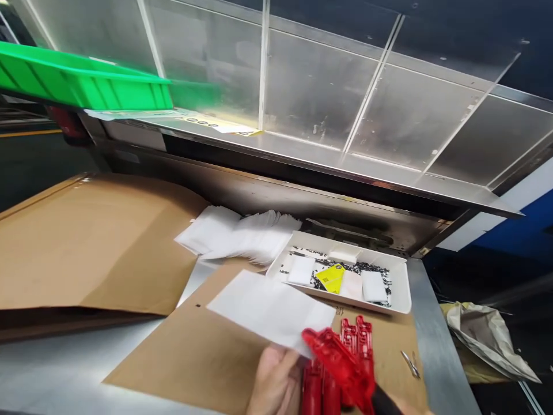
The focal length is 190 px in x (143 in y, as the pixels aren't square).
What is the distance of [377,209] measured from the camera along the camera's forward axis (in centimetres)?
56.0

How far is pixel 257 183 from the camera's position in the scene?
2.151 ft

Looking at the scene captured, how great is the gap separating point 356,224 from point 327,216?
0.106 m

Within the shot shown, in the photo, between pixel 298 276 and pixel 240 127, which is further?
pixel 298 276

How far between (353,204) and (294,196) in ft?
0.650

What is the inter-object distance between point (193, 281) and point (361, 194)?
0.556 meters

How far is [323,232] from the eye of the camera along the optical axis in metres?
0.624

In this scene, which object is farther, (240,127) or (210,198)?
(210,198)

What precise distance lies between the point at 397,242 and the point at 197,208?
2.451 feet

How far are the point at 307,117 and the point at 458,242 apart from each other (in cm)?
74.2

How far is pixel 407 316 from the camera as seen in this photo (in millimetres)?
428

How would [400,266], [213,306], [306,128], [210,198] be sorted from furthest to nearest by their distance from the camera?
[210,198], [400,266], [306,128], [213,306]

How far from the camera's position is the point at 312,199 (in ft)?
2.011

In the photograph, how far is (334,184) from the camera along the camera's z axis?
60.3cm

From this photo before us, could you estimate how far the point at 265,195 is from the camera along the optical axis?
2.221 ft

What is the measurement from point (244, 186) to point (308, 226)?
0.920ft

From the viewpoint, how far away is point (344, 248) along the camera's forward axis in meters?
0.573

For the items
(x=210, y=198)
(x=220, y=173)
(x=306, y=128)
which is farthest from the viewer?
(x=210, y=198)

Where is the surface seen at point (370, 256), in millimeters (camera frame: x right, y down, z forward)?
(294, 208, 544)

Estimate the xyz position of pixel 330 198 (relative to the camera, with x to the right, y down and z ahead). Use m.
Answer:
(0.173, -0.040, 0.596)

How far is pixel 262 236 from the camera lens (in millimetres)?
586

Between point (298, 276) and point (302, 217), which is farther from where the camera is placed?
point (302, 217)

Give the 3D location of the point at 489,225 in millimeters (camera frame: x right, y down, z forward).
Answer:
(690, 80, 440)
